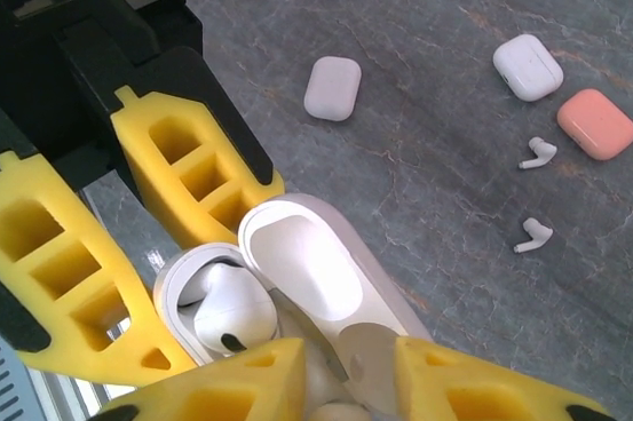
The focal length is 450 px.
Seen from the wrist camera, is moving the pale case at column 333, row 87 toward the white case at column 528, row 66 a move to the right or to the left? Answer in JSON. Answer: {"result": "right"}
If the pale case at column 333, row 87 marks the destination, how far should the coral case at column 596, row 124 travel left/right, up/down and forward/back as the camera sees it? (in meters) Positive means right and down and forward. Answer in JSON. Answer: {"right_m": -0.218, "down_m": -0.036, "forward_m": 0.027}
